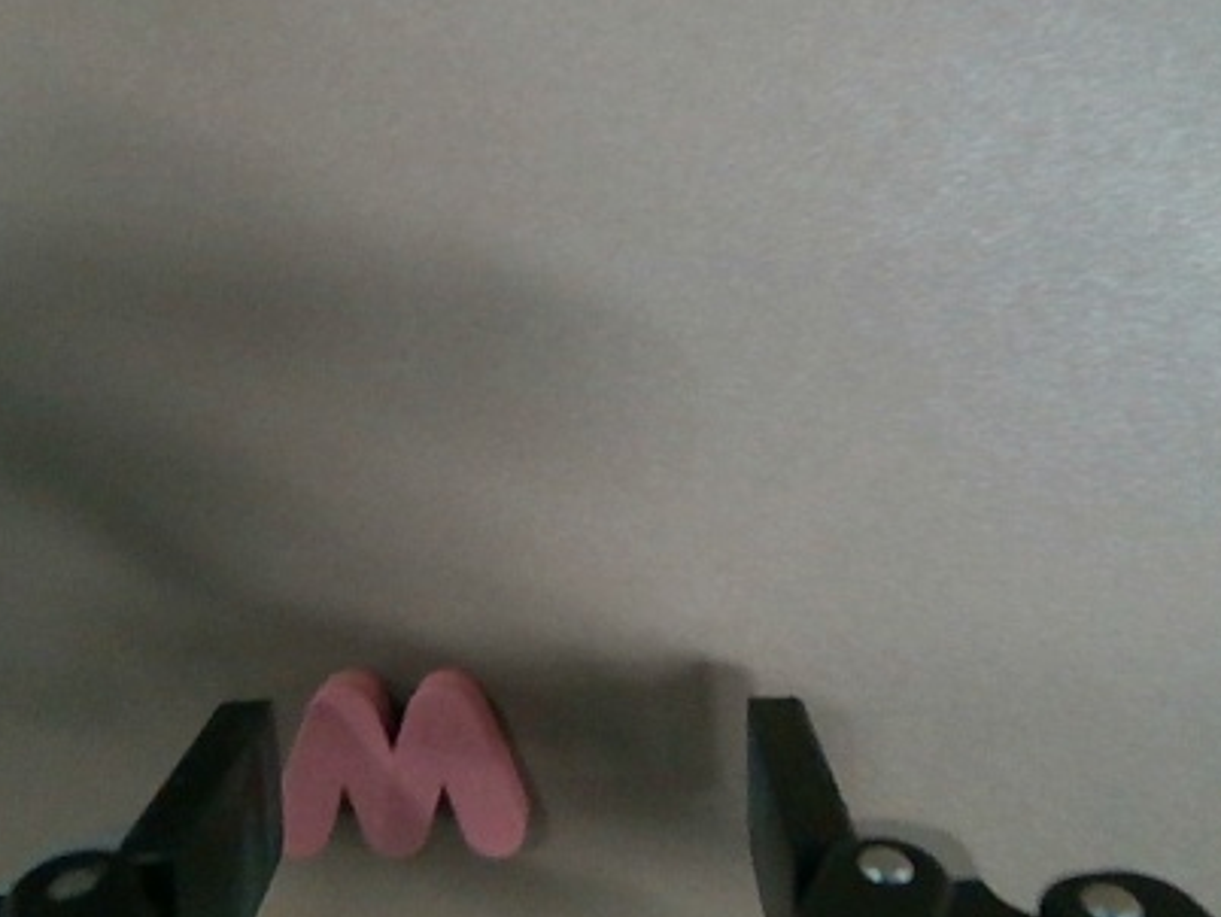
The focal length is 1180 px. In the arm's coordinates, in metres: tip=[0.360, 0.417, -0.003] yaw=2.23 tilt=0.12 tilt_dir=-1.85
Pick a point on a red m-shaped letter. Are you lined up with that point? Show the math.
Red m-shaped letter: at (402, 766)
Going straight down, the gripper lands at: (516, 732)
Error right in the picture ≈ -0.015 m
Error up in the picture ≈ -0.003 m
Picture right, in the arm's axes = (cos(yaw), sin(yaw)) = (cos(2.23), sin(2.23)) = (-0.612, 0.790)
Picture up, in the arm's axes = (-sin(yaw), cos(yaw)) = (-0.790, -0.612)
Move = error right · picture right + error up · picture up = -0.015 · (-0.612, 0.790) + (-0.003) · (-0.790, -0.612) = (0.012, -0.010) m
Target = tip + move = (0.360, 0.417) + (0.012, -0.010) = (0.372, 0.407) m
Distance to move = √(0.012² + (-0.010)²) = 0.016 m
Lined up (within 0.02 m)? 0.016 < 0.02, so yes
